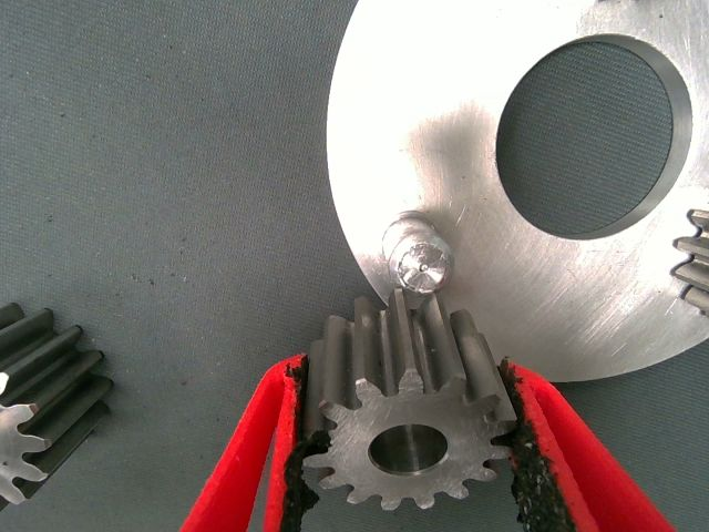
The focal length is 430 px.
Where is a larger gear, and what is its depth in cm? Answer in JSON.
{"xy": [407, 394], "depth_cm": 7.5}
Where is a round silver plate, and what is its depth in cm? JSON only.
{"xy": [589, 307], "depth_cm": 12.4}
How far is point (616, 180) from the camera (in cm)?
12.0
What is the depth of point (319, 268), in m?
0.125
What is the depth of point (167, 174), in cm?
11.7
